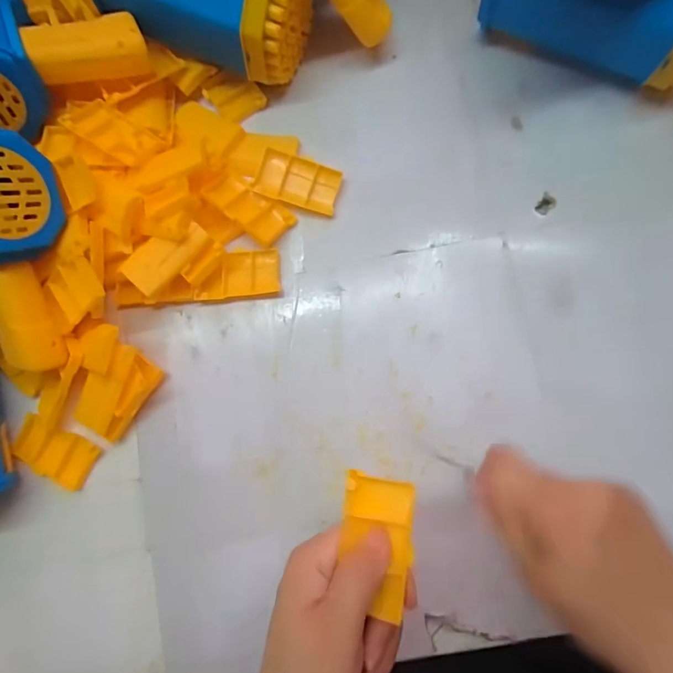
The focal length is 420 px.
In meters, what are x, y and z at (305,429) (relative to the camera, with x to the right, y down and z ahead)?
(-0.022, 0.067, 0.309)

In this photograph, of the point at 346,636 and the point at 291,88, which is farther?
the point at 291,88

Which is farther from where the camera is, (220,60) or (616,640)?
(220,60)

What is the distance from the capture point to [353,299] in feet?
1.022

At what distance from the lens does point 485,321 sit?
30.0cm

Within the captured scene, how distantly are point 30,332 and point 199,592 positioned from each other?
0.699ft

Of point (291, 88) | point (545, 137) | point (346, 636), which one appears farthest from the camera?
point (291, 88)

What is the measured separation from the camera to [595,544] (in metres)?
0.189

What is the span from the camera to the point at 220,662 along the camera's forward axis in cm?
28.5

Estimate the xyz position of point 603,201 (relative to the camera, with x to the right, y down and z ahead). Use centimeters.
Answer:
(18.8, -9.5, 29.8)

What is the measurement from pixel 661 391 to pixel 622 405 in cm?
2.8

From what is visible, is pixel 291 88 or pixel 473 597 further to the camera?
pixel 291 88

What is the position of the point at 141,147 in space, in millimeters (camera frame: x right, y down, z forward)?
(-142, -137, 308)

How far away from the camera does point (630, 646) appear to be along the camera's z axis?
0.600 feet

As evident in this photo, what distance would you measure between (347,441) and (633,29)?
12.89 inches

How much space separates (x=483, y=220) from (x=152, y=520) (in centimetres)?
32.5

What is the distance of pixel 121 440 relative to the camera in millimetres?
318

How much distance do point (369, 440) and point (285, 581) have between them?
0.114 m

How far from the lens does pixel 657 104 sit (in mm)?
311

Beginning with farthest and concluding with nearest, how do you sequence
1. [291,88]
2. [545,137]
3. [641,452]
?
[291,88] > [545,137] > [641,452]

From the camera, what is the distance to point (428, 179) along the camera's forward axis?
0.325m

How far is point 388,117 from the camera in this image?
0.339 m

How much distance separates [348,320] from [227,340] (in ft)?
0.312
